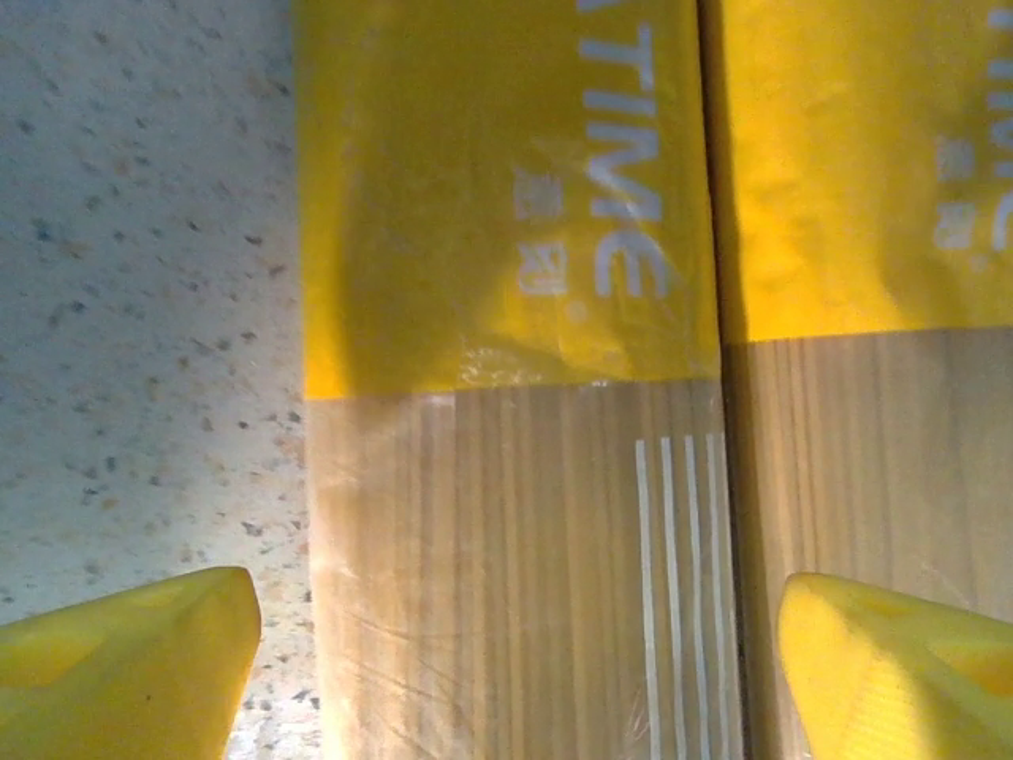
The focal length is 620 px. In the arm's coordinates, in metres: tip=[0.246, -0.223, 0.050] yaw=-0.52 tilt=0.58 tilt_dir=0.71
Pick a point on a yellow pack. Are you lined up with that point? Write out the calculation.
Yellow pack: pixel (504, 201)
Going straight down, the gripper lands at: (499, 584)
Error right in the picture ≈ -0.001 m
Error up in the picture ≈ 0.065 m
Picture right, in the arm's axes = (cos(yaw), sin(yaw)) = (cos(-0.52), sin(-0.52)) = (0.868, -0.497)
Picture up, in the arm's axes = (-sin(yaw), cos(yaw)) = (0.497, 0.868)
Move = error right × picture right + error up × picture up = -0.001 × (0.868, -0.497) + 0.065 × (0.497, 0.868) = (0.031, 0.057) m
Goal = tip + move = (0.246, -0.223) + (0.031, 0.057) = (0.277, -0.166) m
Length of the move = √(0.031² + 0.057²) = 0.065 m
Lined up (within 0.02 m)? 0.065 ≥ 0.02, so no
